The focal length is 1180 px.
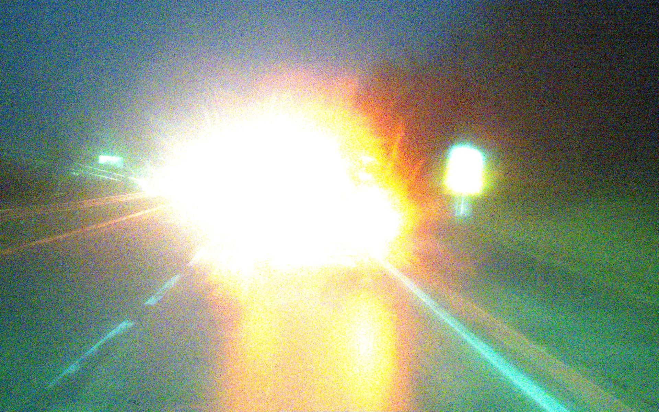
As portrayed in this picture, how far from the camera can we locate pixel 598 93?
36893 millimetres

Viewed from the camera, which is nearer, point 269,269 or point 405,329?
point 405,329

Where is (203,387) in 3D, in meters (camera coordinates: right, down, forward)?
(-0.90, 1.34, 8.54)

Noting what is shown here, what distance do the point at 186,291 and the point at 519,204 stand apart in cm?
2527

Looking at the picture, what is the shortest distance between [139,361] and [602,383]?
151 inches

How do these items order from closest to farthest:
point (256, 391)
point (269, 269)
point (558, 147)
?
point (256, 391) < point (269, 269) < point (558, 147)

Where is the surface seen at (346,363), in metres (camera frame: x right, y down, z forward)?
(0.15, 1.33, 9.72)

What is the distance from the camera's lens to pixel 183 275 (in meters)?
17.5

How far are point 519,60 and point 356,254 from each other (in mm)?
24466

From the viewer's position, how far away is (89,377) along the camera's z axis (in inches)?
349

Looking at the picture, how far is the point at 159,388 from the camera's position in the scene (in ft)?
27.3

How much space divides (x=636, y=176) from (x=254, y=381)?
2305cm

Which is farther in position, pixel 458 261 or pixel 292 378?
pixel 458 261

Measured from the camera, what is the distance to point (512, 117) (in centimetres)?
3979

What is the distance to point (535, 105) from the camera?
131ft

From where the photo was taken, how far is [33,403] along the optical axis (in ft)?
25.8

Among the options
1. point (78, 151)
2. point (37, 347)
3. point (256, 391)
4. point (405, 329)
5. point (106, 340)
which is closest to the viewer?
point (256, 391)

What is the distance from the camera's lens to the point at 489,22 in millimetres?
39562

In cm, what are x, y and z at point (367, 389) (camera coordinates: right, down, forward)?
(29, 134, 844)

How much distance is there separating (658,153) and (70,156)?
17.1 meters

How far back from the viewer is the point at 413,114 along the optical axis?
4012 cm

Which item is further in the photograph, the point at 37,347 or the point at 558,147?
the point at 558,147

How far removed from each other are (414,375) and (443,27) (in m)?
31.5
